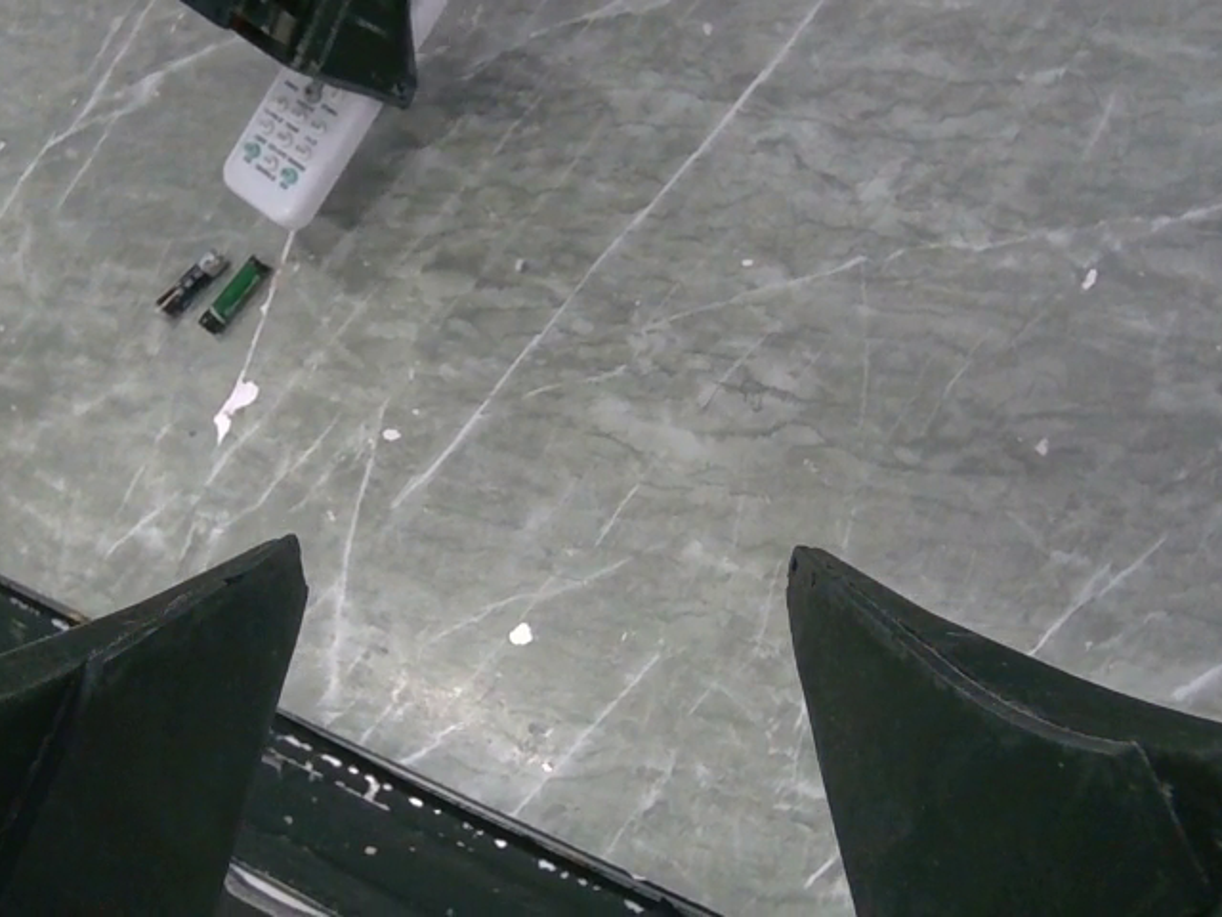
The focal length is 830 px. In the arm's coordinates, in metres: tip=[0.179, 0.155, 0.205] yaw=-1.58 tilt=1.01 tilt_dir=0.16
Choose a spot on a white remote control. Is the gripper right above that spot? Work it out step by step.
White remote control: at (312, 119)
Spot straight below the gripper: (687, 557)
Gap right in the picture ≈ -0.148 m
Gap up in the picture ≈ 0.183 m
Picture right, in the arm's axes = (cos(yaw), sin(yaw)) = (cos(-1.58), sin(-1.58)) = (-0.009, -1.000)
Picture up, in the arm's axes = (-sin(yaw), cos(yaw)) = (1.000, -0.009)
Move = gap right × picture right + gap up × picture up = -0.148 × (-0.009, -1.000) + 0.183 × (1.000, -0.009) = (0.184, 0.146) m
Target = tip + move = (0.179, 0.155) + (0.184, 0.146) = (0.363, 0.301) m
Distance to move = √(0.184² + 0.146²) = 0.235 m
Lined up (within 0.02 m)? 0.235 ≥ 0.02, so no
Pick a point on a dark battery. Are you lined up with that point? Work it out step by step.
Dark battery: at (216, 316)
Spot straight below the gripper: (687, 557)
Gap right in the picture ≈ -0.219 m
Gap up in the picture ≈ 0.113 m
Picture right, in the arm's axes = (cos(yaw), sin(yaw)) = (cos(-1.58), sin(-1.58)) = (-0.009, -1.000)
Picture up, in the arm's axes = (-sin(yaw), cos(yaw)) = (1.000, -0.009)
Move = gap right × picture right + gap up × picture up = -0.219 × (-0.009, -1.000) + 0.113 × (1.000, -0.009) = (0.115, 0.218) m
Target = tip + move = (0.179, 0.155) + (0.115, 0.218) = (0.294, 0.373) m
Distance to move = √(0.115² + 0.218²) = 0.246 m
Lined up (within 0.02 m)? 0.246 ≥ 0.02, so no
